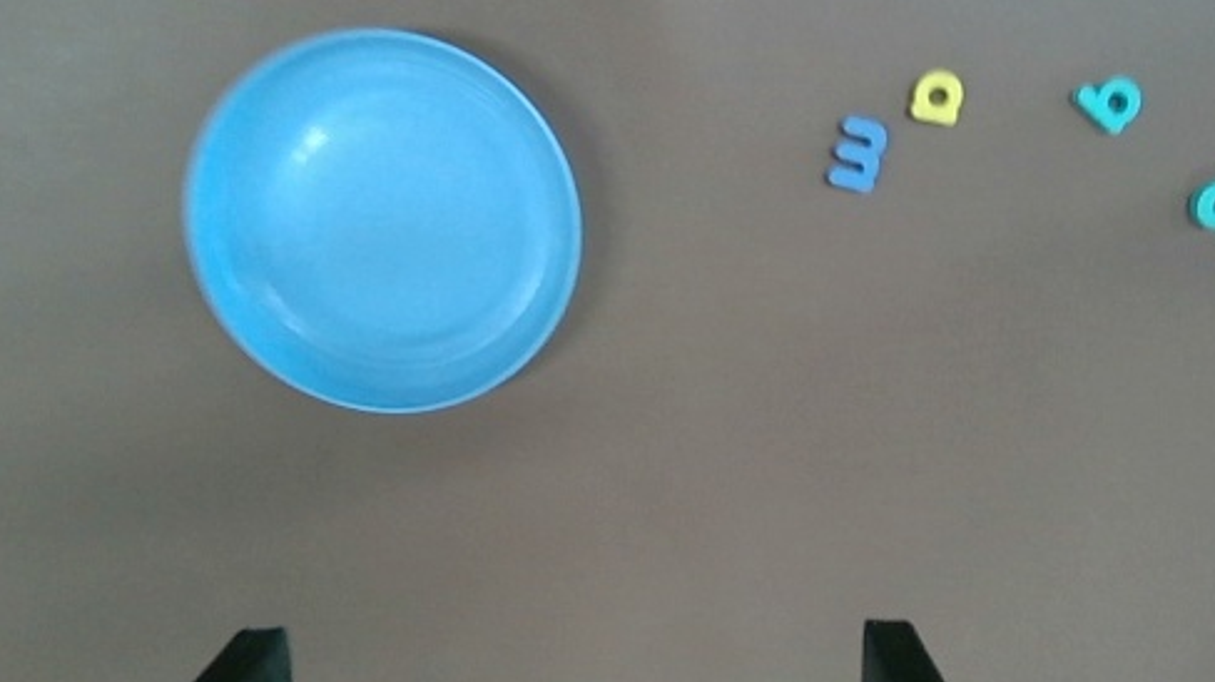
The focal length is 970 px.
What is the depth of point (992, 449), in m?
0.555
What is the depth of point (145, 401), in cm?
53.1
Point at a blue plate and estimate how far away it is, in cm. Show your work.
Pixel: (382, 202)
Edge pixels: (240, 80), (524, 363)
Size in pixels = √((524 − 240)² + (363 − 80)²) = 401 px
Actual size ≈ 20.0 cm
Distance from the camera = focal length × actual size ÷ size in pixels = 970 × 20.0 ÷ 401 = 48.4 cm
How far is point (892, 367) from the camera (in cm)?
54.1
